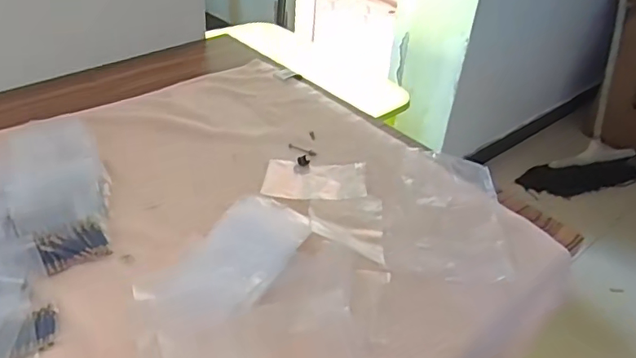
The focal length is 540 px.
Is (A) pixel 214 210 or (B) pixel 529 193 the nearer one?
(A) pixel 214 210

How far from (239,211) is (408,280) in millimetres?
183

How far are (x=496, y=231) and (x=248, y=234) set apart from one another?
0.264 meters

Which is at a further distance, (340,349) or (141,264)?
(141,264)

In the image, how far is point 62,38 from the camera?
0.731m

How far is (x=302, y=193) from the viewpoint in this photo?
0.620 m

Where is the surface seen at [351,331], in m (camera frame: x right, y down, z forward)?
(0.029, 0.132, 0.468)

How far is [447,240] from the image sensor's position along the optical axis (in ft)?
1.867

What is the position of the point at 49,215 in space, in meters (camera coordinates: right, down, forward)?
(-0.269, 0.037, 0.542)

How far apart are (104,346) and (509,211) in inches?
17.40

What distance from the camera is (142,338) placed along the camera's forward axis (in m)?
0.452

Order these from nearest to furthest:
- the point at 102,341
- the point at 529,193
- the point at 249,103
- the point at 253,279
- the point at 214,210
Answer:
1. the point at 102,341
2. the point at 253,279
3. the point at 214,210
4. the point at 249,103
5. the point at 529,193

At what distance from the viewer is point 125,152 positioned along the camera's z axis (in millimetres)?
656

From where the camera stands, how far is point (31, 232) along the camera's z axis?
1.706 ft

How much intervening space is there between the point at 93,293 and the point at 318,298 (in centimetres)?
20.2

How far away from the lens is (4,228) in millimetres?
515

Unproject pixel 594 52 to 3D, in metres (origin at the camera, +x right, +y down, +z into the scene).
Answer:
(1.070, -0.490, 2.097)

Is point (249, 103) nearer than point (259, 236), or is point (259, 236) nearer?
point (259, 236)

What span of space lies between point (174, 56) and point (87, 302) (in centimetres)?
55.7

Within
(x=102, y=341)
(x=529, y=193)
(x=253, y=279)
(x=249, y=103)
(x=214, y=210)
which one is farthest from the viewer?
(x=529, y=193)

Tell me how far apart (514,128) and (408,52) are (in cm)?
68.4

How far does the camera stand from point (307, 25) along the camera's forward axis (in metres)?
2.527

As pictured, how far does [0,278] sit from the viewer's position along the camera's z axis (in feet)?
1.534
